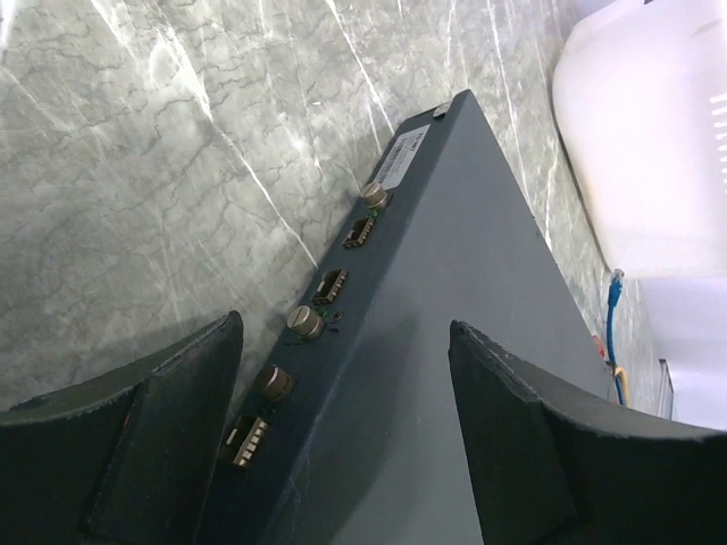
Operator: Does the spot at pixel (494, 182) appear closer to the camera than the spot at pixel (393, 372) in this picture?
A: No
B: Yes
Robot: A: No
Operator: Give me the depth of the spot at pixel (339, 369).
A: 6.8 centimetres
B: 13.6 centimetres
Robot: B: 13.6 centimetres
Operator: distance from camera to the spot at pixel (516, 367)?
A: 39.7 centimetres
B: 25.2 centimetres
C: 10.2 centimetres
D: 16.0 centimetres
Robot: C: 10.2 centimetres
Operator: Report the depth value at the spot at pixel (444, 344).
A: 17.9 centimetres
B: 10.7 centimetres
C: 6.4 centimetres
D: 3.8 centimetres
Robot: A: 17.9 centimetres
